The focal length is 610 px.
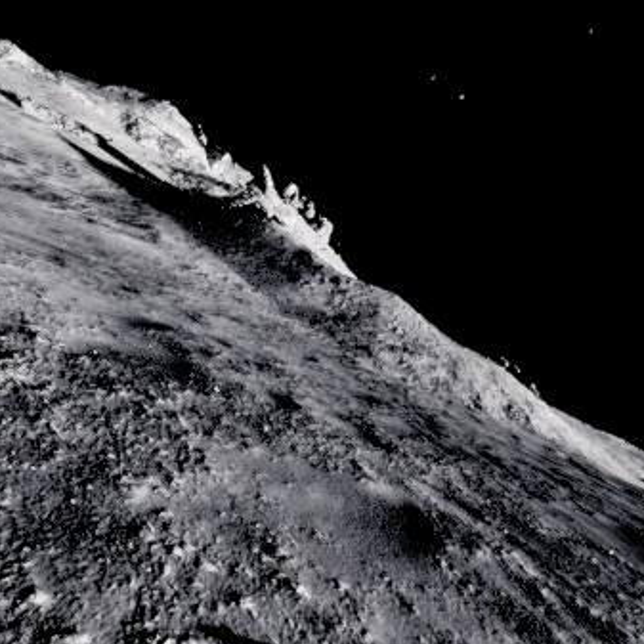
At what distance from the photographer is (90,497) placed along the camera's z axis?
2548 mm

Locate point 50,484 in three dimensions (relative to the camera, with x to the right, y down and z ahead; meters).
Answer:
(-1.16, 0.69, 2.51)

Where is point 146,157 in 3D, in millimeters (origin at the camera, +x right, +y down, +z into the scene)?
(-13336, -12370, 44756)

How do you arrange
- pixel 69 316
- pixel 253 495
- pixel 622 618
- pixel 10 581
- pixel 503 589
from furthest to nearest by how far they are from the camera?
1. pixel 69 316
2. pixel 622 618
3. pixel 503 589
4. pixel 253 495
5. pixel 10 581

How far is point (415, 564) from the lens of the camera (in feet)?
11.2

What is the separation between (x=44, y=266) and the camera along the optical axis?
7.24 m

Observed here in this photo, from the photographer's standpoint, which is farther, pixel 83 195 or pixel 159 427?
pixel 83 195

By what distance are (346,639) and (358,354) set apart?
15915mm

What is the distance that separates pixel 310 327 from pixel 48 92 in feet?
114

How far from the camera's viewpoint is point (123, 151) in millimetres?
41738

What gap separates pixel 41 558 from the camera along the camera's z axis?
6.59 ft

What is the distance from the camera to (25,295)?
5303 millimetres

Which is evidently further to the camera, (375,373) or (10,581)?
(375,373)

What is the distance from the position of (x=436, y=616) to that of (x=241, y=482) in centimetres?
121

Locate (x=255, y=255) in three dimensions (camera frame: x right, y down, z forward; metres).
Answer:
(-2.99, -2.91, 26.34)

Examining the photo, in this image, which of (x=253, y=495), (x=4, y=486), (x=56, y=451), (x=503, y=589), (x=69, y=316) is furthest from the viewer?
(x=69, y=316)

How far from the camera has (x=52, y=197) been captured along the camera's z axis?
19.8m

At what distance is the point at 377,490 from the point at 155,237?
770 inches

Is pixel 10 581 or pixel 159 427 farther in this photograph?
pixel 159 427

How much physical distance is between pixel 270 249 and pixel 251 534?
25467 millimetres

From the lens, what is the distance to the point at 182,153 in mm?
50273

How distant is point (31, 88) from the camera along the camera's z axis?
1581 inches

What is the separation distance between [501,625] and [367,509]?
106 cm
